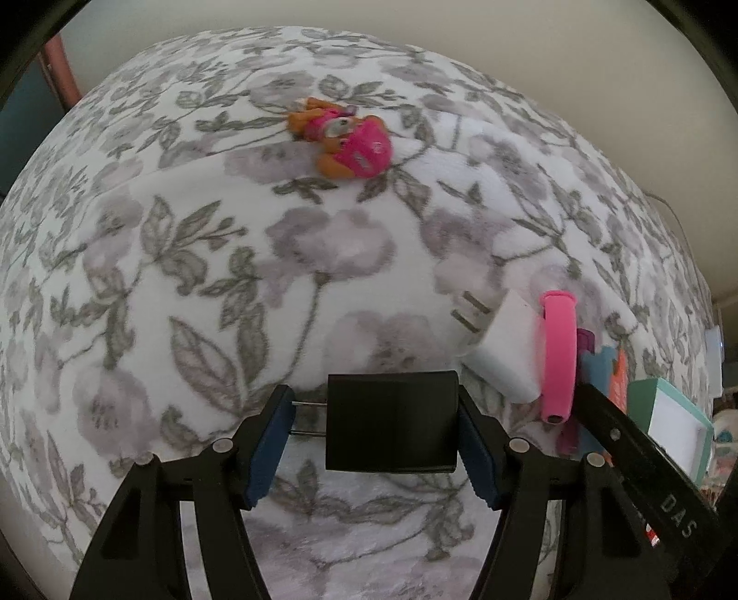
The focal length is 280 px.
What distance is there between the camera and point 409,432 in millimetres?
97

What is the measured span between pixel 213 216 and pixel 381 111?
14.8 cm

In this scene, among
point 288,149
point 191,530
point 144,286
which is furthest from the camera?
point 288,149

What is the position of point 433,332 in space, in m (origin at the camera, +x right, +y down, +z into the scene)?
(0.033, 0.008, 0.141)

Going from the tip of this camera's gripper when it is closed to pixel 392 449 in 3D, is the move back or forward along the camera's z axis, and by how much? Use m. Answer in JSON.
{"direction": "back", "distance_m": 0.035}

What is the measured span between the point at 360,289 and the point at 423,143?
11.0 centimetres

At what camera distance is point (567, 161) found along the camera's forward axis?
0.20 m

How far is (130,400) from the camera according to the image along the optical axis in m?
0.11

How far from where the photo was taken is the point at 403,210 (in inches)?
6.16

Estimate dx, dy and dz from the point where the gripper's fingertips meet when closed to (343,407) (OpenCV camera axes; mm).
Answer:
(-9, -2, -30)

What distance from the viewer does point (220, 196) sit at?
0.14m

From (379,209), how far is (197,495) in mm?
157

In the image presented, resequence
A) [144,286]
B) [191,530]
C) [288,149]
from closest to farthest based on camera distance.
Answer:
[191,530] → [144,286] → [288,149]

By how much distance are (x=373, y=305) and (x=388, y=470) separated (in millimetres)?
78

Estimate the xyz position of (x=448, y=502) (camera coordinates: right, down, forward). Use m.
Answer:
(0.041, 0.095, 0.119)

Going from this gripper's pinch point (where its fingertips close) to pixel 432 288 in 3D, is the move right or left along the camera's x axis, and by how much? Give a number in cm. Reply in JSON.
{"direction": "right", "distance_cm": 3.5}

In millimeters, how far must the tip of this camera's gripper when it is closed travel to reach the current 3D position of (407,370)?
22

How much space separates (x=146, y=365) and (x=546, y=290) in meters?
0.24

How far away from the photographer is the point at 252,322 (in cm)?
13.0

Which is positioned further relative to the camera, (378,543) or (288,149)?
(288,149)

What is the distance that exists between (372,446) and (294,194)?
0.14 m

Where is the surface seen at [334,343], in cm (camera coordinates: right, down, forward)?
(-1.6, 1.2, 13.3)

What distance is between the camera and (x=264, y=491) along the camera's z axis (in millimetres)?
68

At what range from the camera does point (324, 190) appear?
0.507ft

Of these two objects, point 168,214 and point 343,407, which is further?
point 168,214

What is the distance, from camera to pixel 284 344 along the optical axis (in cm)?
13.0

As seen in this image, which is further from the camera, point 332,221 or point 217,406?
point 332,221
